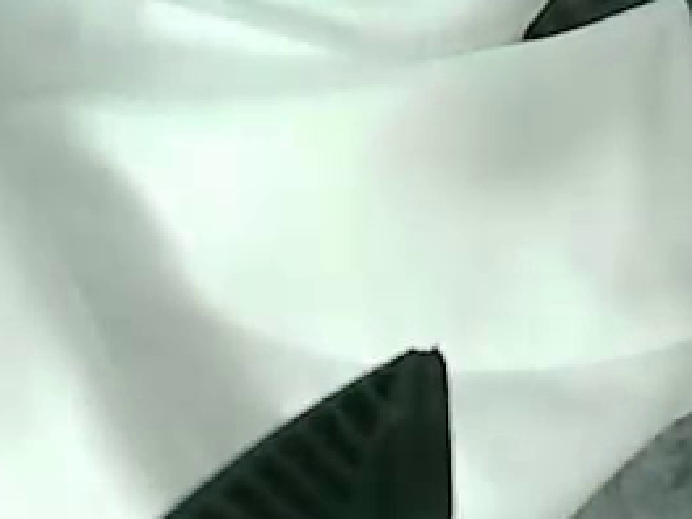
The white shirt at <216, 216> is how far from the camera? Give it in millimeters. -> Looks like 143 mm.
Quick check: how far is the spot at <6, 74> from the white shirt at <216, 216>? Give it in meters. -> ~0.028 m
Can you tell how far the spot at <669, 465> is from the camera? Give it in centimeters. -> The camera is 18.2 cm from the spot at <669, 465>.
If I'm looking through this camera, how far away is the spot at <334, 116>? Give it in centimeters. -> Approximately 14.2 cm.
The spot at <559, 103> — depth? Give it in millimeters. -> 147 mm or so.
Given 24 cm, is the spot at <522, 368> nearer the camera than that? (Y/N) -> Y
